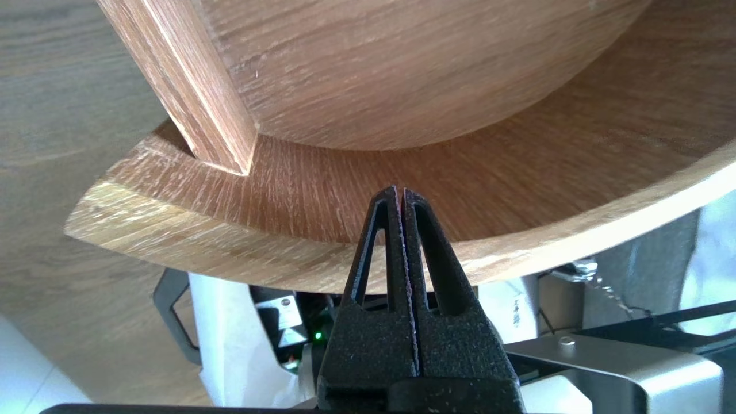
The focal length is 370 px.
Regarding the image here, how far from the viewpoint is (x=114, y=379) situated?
86.0cm

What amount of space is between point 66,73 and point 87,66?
3.4cm

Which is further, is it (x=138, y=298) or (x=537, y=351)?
(x=138, y=298)

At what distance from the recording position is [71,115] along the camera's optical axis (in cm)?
60.9

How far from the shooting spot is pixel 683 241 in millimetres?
538

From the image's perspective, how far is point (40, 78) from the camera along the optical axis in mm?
579

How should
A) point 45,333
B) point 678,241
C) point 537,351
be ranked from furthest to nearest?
point 45,333 → point 678,241 → point 537,351

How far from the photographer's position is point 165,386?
2.946 ft

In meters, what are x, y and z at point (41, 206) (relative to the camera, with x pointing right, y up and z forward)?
(-0.584, 0.009, 0.663)

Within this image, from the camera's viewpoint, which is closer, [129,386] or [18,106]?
[18,106]

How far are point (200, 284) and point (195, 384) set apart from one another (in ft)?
1.798

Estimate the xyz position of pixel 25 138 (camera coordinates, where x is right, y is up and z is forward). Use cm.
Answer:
(-56.4, 11.9, 61.1)

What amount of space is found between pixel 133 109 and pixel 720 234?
89.0cm

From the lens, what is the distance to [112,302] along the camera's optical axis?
776 mm

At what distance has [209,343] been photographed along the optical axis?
0.554 m

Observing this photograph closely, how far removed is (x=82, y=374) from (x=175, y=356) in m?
0.200

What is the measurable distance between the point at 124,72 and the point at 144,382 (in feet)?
2.308

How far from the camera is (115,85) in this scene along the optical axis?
605 mm

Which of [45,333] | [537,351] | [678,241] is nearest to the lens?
[537,351]

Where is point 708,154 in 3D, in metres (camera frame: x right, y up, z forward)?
(0.132, 0.022, 0.145)

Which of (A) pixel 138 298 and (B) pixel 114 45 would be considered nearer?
(B) pixel 114 45

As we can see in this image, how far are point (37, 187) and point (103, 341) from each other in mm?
365

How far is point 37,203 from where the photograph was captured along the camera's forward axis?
659mm
